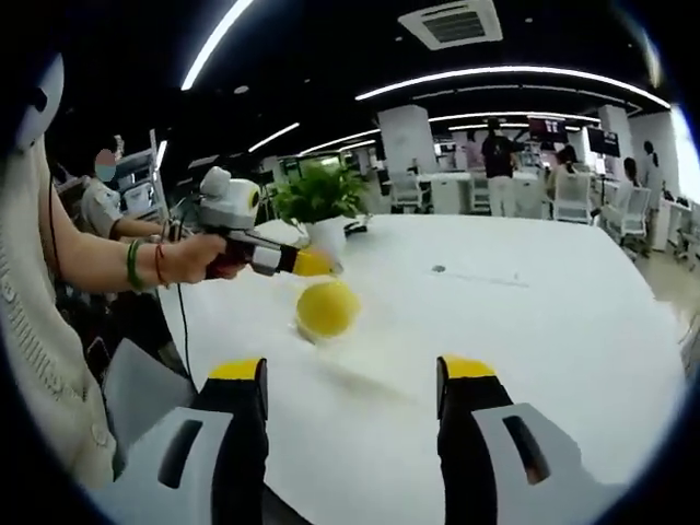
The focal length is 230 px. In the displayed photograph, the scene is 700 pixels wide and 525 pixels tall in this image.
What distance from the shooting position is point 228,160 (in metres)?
5.29

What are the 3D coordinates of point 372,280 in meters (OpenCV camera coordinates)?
(0.055, 0.059, 0.618)

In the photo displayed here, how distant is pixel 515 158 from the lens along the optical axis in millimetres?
2074

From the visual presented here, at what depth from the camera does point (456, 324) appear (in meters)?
0.39

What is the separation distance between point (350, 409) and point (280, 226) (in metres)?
1.51

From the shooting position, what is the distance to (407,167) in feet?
17.49

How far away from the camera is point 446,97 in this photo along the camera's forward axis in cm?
438.8

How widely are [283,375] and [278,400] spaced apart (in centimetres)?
5.6

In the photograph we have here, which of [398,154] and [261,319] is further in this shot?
[398,154]

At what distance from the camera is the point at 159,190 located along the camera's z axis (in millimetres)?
1536

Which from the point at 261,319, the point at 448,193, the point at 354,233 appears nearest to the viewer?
the point at 261,319

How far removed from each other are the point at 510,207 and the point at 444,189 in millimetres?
987

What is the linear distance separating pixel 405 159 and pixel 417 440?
5864 millimetres

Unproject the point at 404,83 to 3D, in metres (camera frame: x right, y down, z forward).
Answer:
(0.955, -3.204, 3.259)

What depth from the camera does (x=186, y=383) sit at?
1.048 ft

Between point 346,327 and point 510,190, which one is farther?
point 510,190

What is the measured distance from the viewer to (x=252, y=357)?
0.40m

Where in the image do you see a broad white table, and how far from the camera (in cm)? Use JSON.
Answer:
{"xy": [525, 329], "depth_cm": 31.6}
